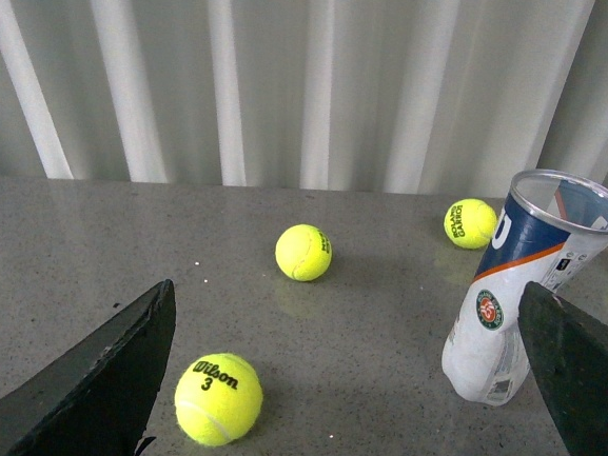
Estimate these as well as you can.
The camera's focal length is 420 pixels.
The fingertips would come level with the Wilson ball after a forward move of 12.2 centimeters.
The end effector points straight at the Wilson ball after shifting 7.2 centimeters left and 20.8 centimeters down.
